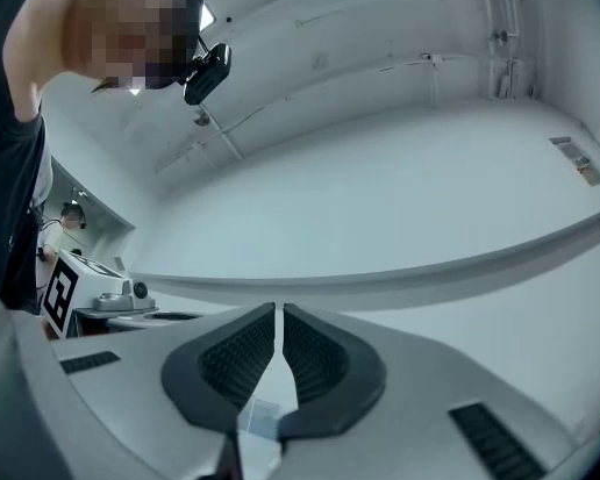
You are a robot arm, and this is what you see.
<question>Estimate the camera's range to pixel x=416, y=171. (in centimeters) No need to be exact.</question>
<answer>102</answer>
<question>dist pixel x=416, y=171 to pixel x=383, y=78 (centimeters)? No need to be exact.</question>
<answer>111</answer>
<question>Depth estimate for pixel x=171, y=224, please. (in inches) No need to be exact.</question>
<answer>75</answer>
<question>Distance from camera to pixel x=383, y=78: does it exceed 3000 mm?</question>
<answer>No</answer>
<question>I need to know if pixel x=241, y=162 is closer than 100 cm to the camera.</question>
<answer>No</answer>
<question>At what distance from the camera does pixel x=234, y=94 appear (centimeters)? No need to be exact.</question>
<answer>153</answer>
